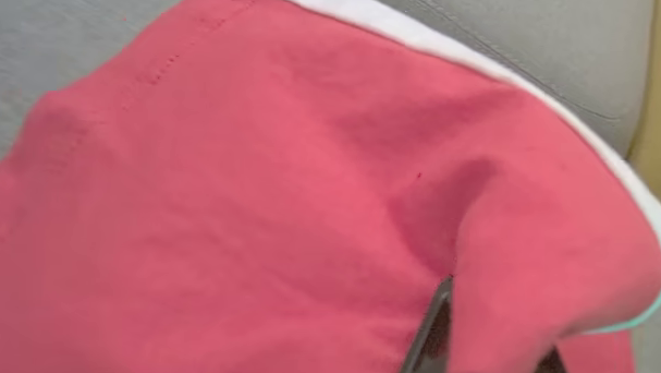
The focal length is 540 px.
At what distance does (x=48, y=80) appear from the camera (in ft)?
0.83

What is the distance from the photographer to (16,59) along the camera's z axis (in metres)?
0.26

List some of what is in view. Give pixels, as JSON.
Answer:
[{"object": "cloth", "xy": [215, 249]}]

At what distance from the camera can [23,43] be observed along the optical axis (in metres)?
0.26

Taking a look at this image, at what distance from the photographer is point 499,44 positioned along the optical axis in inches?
18.15

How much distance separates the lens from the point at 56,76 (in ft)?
0.84
